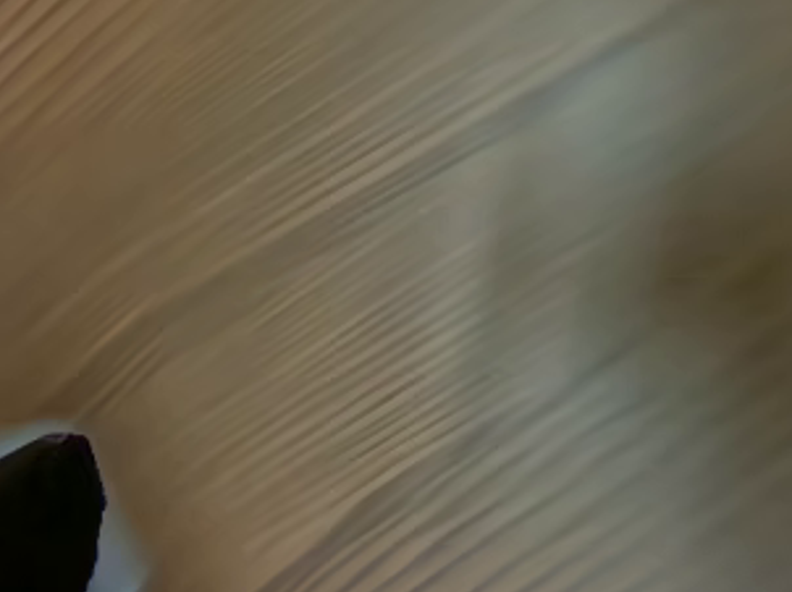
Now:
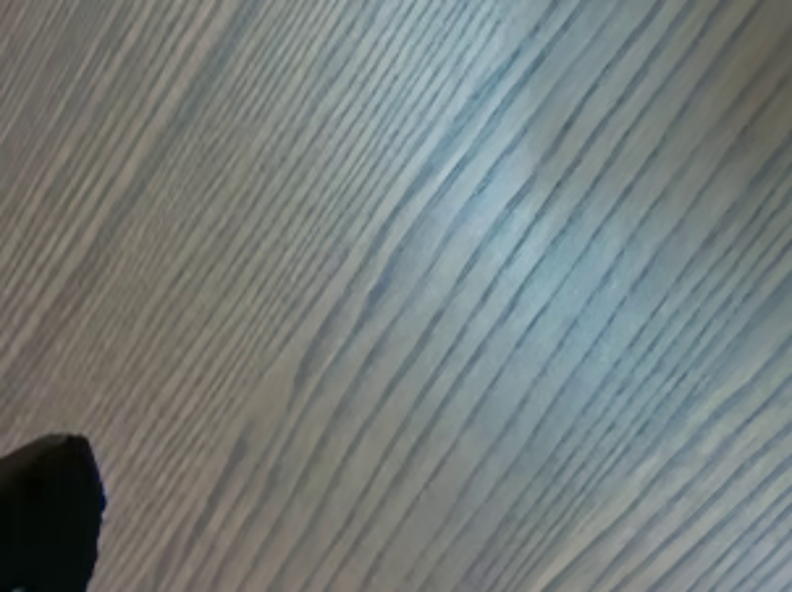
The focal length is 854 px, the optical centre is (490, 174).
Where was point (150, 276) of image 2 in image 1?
[637, 113]
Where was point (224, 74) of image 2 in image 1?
out of view
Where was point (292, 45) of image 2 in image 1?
out of view
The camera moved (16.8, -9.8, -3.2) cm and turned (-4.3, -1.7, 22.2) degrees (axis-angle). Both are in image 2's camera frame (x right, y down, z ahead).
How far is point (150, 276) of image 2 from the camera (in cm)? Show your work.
Match in image 1: (637, 113)
Lens distortion: small
Corrected for the turn = (637, 113) rotated by (4.3, 1.7, -22.2) degrees = (617, -8)
Shift in x = 617 − 150 = 467 px
Pixels from centre = 617 − 490 = 127 px
Depth = (focal length × move right − pixels from centre × move ahead) / shift = (854 × 16.8 − 127 × (-3.2)) / 467 = (14347.2 − (-406.4)) / 467 = 14753.6 / 467 = 31.6 cm
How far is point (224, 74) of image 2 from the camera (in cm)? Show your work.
Match in image 1: out of view, so can't triangulate
Estimated depth ≈ 29.7 cm
